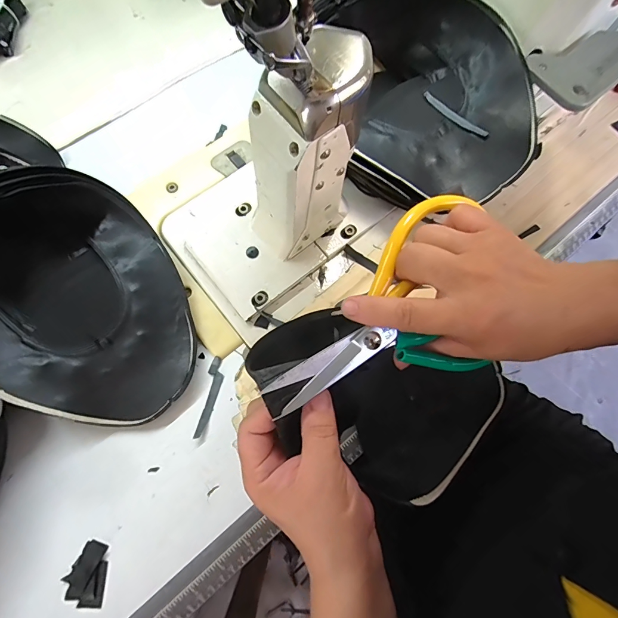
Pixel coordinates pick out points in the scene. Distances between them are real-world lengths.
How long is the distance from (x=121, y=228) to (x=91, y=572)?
0.949 feet

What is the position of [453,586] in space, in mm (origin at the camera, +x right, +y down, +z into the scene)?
(137, 263, 348)

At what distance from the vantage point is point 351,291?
36.2 cm

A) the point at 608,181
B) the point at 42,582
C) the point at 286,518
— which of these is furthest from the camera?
the point at 608,181

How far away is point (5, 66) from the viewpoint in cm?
60.1

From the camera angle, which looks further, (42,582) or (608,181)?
(608,181)

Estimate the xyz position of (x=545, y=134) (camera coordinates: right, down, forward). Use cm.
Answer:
(26.9, -19.8, 41.7)

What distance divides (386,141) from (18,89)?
25.01 inches

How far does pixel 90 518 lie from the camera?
29.8 centimetres

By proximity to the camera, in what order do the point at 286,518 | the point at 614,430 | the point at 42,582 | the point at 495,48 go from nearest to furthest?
1. the point at 286,518
2. the point at 42,582
3. the point at 495,48
4. the point at 614,430

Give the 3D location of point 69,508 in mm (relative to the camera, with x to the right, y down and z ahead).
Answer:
(-196, 163, 300)

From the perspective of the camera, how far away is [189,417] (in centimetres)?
32.3

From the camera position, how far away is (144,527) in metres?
0.29

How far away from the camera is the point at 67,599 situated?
27.7 cm

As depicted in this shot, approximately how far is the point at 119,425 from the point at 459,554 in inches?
13.53

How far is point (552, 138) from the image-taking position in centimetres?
41.4

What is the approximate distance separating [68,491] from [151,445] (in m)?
0.07

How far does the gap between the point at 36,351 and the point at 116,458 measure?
0.12m

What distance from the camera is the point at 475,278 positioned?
21.2 centimetres

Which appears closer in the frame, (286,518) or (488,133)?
(286,518)

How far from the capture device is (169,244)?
1.192ft

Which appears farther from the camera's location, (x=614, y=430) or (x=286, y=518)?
(x=614, y=430)

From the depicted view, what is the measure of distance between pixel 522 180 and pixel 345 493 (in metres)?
0.37
